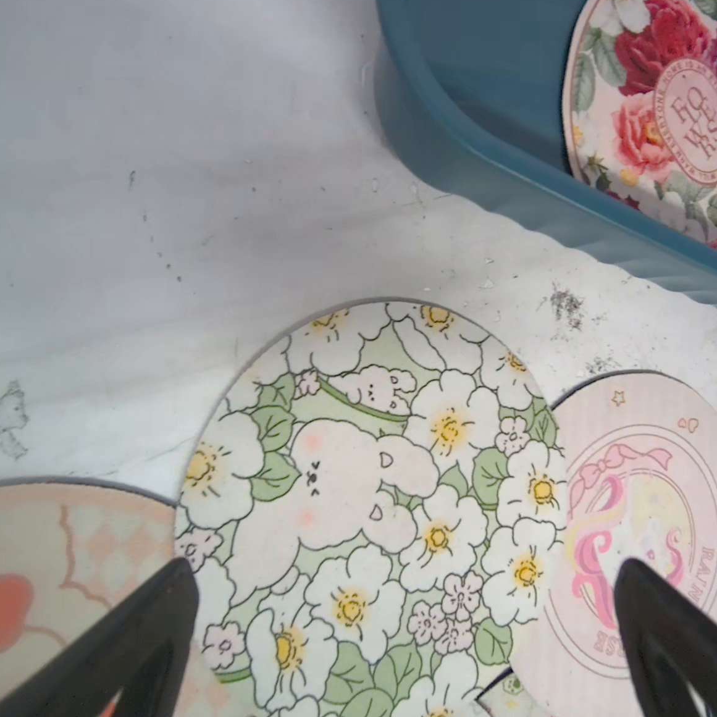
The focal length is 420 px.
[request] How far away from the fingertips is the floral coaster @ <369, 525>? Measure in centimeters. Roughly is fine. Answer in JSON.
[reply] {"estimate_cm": 10}
